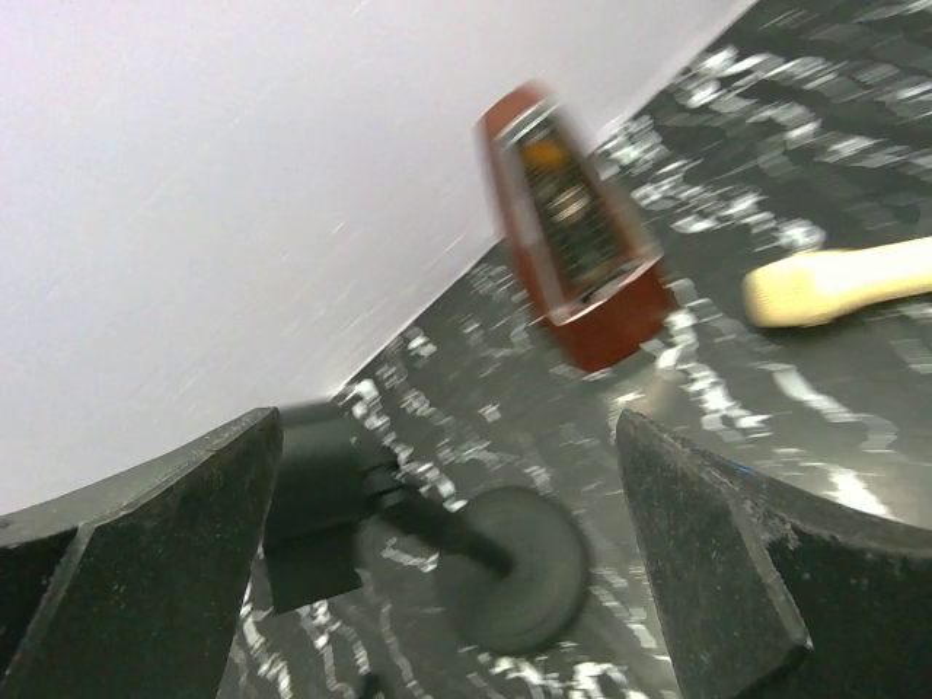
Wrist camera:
Advance the TCP 9 cm along its approach direction: would it remain short of the beige microphone at pixel (813, 287)?
yes

distance left right from fingers to the beige microphone at pixel (813, 287), in cm? Reply in plain English.
Estimate: 22.5 cm to the right.

